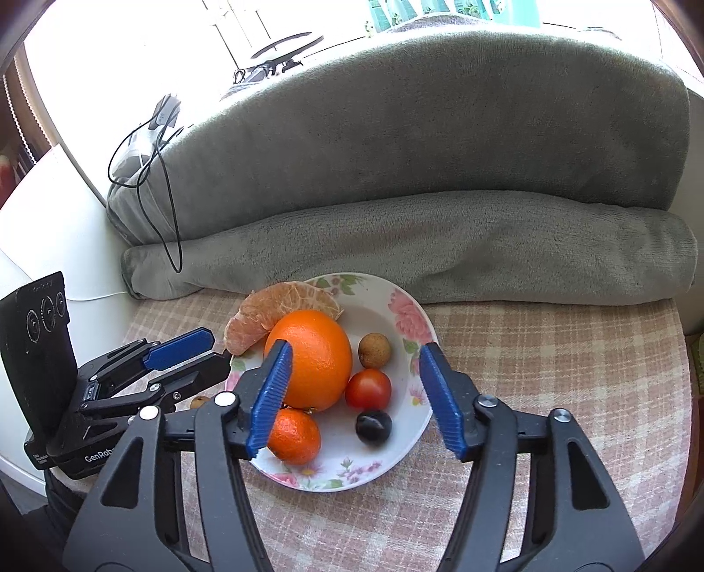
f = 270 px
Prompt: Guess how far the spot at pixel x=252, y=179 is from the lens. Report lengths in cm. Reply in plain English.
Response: From the viewpoint of this photo, the spot at pixel x=252, y=179 is 24 centimetres away.

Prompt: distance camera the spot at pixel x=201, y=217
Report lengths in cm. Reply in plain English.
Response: The spot at pixel x=201, y=217 has a depth from the camera of 31 centimetres.

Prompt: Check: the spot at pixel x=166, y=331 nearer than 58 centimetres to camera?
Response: yep

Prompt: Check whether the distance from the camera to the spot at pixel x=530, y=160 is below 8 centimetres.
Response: nope

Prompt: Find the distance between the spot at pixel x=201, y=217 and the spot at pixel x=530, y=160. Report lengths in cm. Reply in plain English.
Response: The actual distance between the spot at pixel x=201, y=217 and the spot at pixel x=530, y=160 is close to 36 centimetres.

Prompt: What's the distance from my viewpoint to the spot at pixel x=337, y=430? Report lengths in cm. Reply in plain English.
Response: Seen from the camera, the spot at pixel x=337, y=430 lies at a depth of 18 centimetres.

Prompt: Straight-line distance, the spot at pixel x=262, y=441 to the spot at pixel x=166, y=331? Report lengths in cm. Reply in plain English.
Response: The distance of the spot at pixel x=262, y=441 from the spot at pixel x=166, y=331 is about 38 centimetres.

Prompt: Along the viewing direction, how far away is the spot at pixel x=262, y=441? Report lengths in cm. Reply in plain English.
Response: The camera is separated from the spot at pixel x=262, y=441 by 7 centimetres.

